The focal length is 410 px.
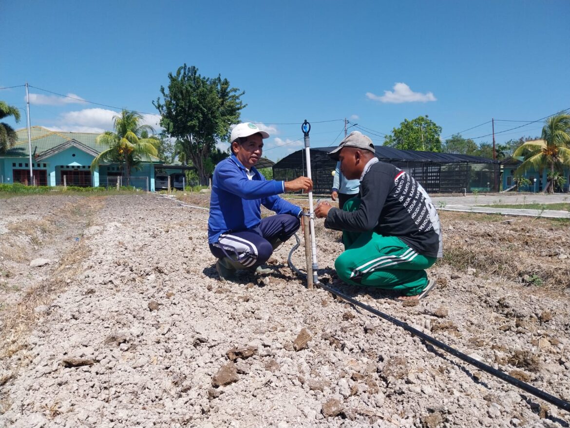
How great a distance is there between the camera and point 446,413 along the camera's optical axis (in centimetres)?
185

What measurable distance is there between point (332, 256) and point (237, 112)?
2826 centimetres

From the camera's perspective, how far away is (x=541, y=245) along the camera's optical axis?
5199 mm

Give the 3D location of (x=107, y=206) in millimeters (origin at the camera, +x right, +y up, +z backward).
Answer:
(-6348, 270, -14648)

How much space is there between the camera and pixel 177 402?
1980 millimetres

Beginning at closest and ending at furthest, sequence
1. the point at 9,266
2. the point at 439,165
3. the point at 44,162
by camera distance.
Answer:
the point at 9,266 < the point at 439,165 < the point at 44,162

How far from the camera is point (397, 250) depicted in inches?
116

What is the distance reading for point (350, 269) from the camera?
307cm

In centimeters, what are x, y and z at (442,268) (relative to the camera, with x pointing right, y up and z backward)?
(174, -60, -452)

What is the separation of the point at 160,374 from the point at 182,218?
733cm

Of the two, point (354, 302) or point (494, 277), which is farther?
point (494, 277)

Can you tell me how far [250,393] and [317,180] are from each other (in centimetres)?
2158

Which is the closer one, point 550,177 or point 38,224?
point 38,224

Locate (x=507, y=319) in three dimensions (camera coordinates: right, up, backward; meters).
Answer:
(1.56, -0.74, -2.87)

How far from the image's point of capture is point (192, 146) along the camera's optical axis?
31156 millimetres

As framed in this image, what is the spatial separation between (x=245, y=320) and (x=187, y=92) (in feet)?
94.1

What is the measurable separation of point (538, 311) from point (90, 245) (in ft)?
18.2

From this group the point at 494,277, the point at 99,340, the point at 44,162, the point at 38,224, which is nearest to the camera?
the point at 99,340

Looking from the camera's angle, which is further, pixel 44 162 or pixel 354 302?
pixel 44 162

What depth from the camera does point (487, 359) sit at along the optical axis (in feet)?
7.52

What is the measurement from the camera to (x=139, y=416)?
1.89 meters

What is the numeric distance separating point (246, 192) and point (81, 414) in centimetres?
178

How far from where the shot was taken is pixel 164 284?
3.68m
